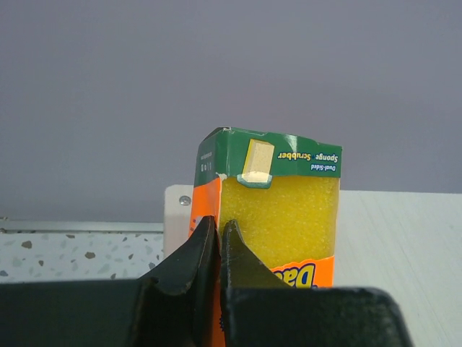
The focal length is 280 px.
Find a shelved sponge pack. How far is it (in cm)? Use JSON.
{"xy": [273, 182], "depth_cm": 14.1}
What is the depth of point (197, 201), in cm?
15.6
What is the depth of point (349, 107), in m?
0.43
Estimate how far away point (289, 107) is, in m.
0.41
